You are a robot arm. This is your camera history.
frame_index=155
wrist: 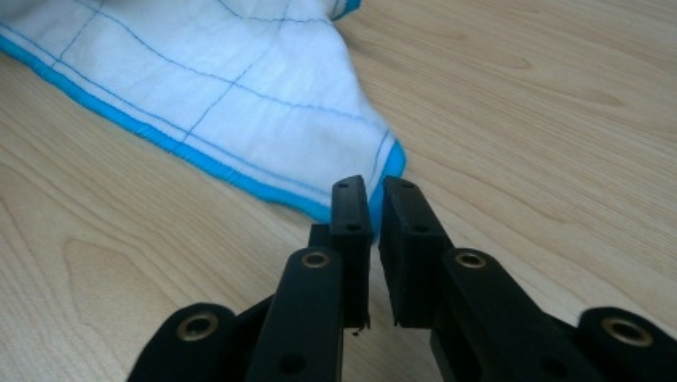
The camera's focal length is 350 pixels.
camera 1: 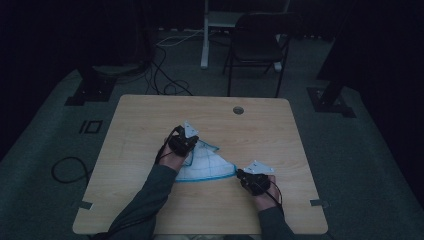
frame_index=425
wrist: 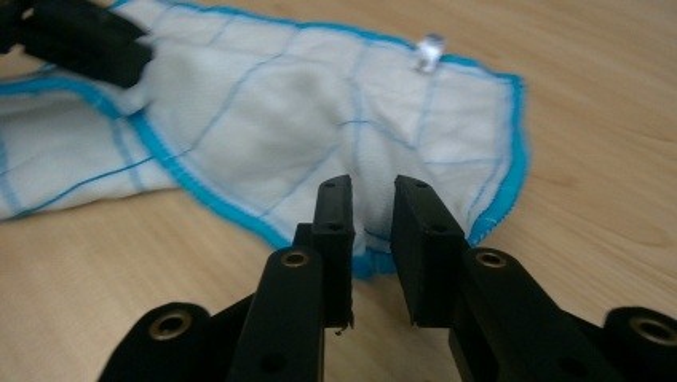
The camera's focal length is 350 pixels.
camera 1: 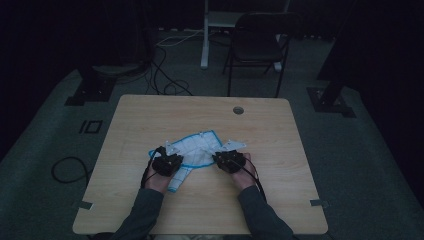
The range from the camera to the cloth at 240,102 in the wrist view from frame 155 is 162 mm.
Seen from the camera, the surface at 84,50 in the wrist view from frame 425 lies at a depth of 134 mm.
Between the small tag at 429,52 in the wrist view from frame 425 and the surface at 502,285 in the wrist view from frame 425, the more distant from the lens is the small tag at 429,52 in the wrist view from frame 425.
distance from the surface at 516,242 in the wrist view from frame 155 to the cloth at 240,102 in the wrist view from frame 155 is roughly 134 mm
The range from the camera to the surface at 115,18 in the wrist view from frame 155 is 190 mm.
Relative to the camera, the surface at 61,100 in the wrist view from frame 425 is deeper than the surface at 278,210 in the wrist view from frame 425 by 24 mm.
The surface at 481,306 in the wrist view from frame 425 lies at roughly 60 mm from the camera.
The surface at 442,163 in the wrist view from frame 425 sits 165 mm from the camera.
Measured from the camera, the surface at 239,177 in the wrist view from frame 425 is 147 mm away.
